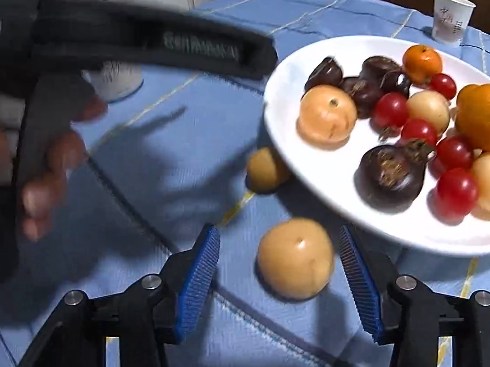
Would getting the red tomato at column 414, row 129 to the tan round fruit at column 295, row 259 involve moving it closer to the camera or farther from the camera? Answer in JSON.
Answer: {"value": "closer"}
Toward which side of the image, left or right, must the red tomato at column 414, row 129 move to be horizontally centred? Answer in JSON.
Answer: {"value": "left"}
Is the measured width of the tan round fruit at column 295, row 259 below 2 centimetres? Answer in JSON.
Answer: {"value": false}
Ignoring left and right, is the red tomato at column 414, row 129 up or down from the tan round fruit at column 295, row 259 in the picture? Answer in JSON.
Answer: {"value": "up"}
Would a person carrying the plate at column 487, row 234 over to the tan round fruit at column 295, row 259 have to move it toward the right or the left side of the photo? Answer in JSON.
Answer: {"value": "left"}
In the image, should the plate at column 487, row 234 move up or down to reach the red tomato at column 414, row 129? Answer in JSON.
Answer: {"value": "up"}
